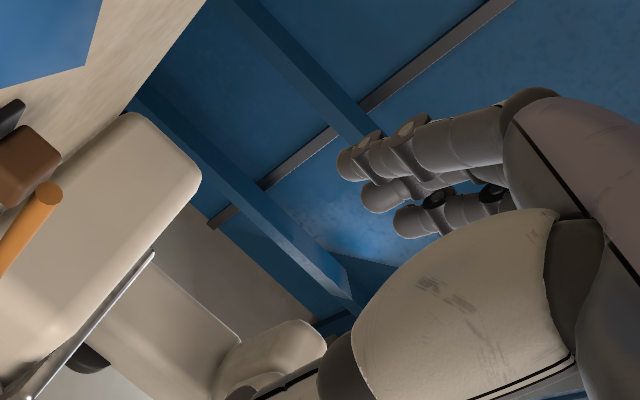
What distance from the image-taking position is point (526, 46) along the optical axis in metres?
2.413

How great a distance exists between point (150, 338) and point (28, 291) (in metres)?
0.601

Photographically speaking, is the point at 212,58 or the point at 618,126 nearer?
the point at 618,126

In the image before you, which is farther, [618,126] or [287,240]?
[287,240]

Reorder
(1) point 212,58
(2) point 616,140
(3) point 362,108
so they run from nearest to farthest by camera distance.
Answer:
(2) point 616,140, (3) point 362,108, (1) point 212,58

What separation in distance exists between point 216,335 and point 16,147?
1.118 m

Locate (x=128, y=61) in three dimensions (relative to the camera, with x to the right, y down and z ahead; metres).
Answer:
(-0.270, -0.195, 0.815)

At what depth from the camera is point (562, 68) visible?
2415 mm

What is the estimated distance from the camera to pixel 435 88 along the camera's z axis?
2.684 metres

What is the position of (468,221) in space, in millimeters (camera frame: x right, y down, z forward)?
(44, 6, 172)

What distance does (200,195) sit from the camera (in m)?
3.766

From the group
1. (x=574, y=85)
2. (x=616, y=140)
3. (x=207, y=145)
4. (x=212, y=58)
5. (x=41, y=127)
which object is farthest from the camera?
(x=207, y=145)

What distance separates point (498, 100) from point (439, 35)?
1.311 ft

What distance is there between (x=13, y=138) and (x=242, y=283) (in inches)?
140.27

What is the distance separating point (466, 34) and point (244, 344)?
5.346ft

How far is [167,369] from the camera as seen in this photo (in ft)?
4.794

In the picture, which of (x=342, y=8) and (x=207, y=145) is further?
(x=207, y=145)

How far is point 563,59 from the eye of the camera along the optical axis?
2391 mm

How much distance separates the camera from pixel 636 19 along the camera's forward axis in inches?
86.64

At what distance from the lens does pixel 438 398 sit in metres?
0.084

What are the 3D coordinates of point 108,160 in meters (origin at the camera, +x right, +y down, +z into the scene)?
(-0.392, -0.073, 1.072)

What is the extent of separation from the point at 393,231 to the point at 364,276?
0.471 m

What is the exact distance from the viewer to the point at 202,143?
129.06 inches
